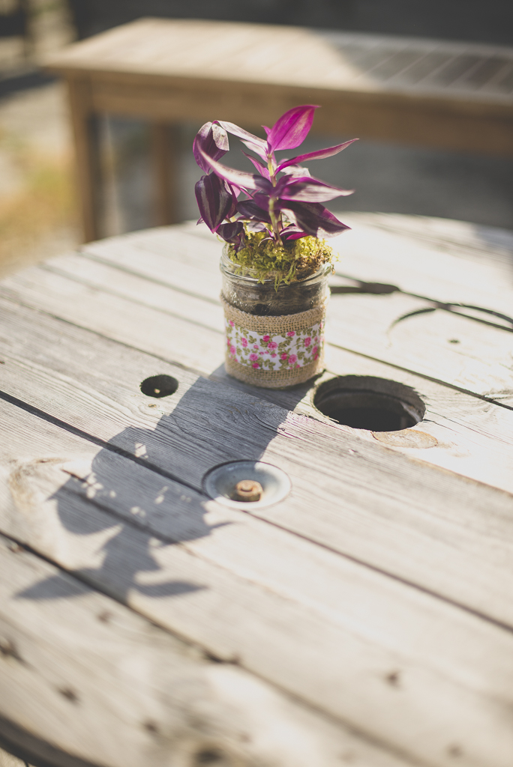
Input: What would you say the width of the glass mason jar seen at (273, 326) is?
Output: Approximately 7.8 centimetres.
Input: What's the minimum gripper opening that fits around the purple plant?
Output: Approximately 10.7 centimetres.
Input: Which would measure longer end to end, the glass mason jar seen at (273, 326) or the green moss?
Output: The glass mason jar.
